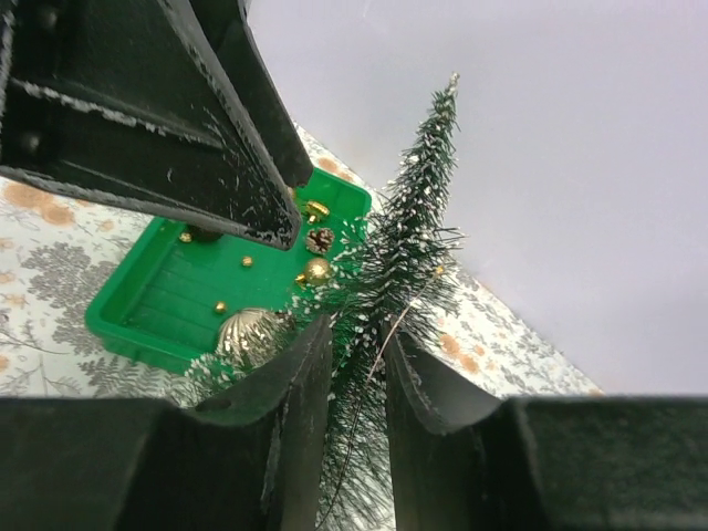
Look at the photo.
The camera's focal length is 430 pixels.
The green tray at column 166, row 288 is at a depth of 491 millimeters.
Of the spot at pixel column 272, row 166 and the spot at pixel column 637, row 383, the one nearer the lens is the spot at pixel column 272, row 166.
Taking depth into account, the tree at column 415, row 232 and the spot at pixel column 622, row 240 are 589 millimeters apart.
